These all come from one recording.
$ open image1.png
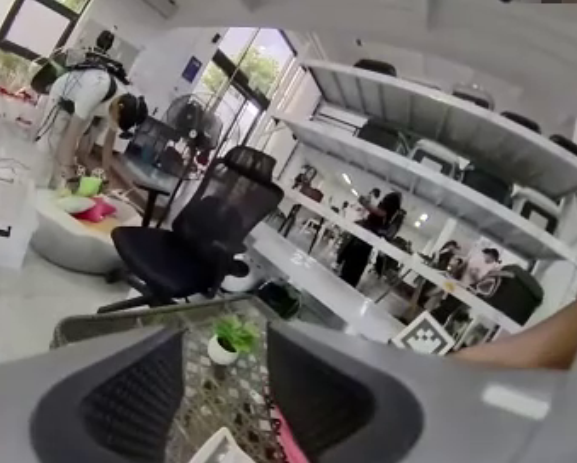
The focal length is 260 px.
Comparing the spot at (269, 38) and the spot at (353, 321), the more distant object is the spot at (269, 38).
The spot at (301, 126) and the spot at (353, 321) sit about 116 centimetres from each other.
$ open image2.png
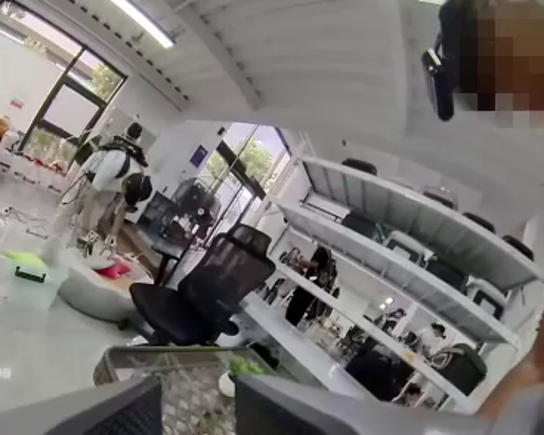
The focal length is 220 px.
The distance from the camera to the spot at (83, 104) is 286 centimetres.
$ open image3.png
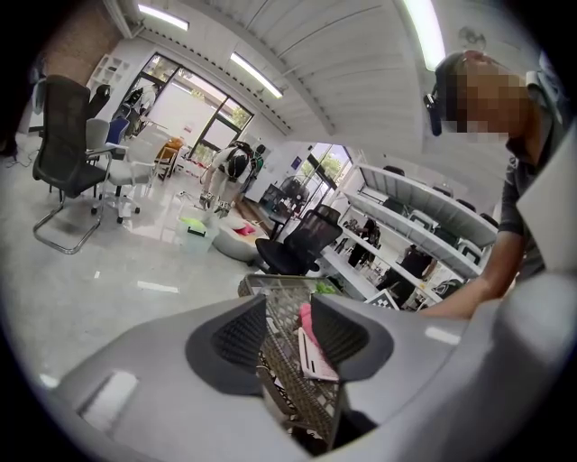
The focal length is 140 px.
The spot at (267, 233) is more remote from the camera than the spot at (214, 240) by 118 centimetres.
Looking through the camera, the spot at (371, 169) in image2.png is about 184 centimetres away.
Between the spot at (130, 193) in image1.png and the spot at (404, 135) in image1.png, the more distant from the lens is the spot at (130, 193) in image1.png.
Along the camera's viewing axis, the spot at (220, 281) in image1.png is 117 centimetres out.
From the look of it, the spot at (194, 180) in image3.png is 282 centimetres from the camera.
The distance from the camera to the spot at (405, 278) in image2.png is 149 centimetres.
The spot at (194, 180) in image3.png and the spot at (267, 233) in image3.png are 230 centimetres apart.
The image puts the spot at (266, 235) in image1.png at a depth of 185 centimetres.
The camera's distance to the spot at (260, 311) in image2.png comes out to 163 centimetres.
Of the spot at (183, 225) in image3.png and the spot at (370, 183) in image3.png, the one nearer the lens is the spot at (183, 225) in image3.png.
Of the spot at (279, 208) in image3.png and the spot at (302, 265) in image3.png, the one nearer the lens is the spot at (302, 265) in image3.png.
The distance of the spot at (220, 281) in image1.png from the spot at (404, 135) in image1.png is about 132 centimetres.
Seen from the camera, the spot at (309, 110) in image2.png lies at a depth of 286 centimetres.
